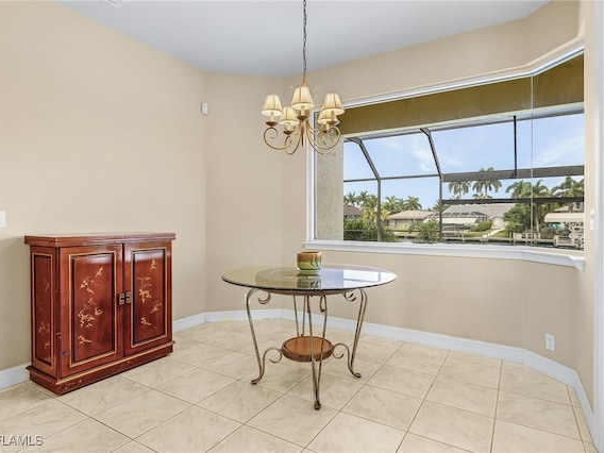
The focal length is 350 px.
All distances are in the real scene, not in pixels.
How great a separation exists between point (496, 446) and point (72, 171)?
11.4ft

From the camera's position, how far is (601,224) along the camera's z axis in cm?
171

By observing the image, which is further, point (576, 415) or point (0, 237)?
point (0, 237)

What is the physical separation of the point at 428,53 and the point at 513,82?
798 mm

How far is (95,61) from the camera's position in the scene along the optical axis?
119 inches

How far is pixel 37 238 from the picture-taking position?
246cm

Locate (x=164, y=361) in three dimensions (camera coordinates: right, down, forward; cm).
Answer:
(-116, 113, 297)

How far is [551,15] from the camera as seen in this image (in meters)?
2.60

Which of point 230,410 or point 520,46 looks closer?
point 230,410

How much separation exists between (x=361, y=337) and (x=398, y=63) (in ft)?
9.05

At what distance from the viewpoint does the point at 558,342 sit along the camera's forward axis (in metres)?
2.52

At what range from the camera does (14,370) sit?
254cm

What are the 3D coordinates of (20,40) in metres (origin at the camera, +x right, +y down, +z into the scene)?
(-2.02, -1.33, 2.56)

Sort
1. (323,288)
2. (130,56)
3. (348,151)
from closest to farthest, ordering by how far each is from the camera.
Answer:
(323,288) → (130,56) → (348,151)

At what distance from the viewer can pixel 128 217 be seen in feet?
10.8

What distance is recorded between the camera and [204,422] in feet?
6.71

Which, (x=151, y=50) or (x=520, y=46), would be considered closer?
(x=520, y=46)

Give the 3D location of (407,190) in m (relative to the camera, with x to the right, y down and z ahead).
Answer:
(1.10, -0.37, 3.60)

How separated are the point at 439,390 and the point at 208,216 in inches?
115

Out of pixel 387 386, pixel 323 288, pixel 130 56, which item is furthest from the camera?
pixel 130 56

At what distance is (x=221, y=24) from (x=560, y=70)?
2754 mm

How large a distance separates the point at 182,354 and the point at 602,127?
3328 millimetres

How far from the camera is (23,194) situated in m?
2.60
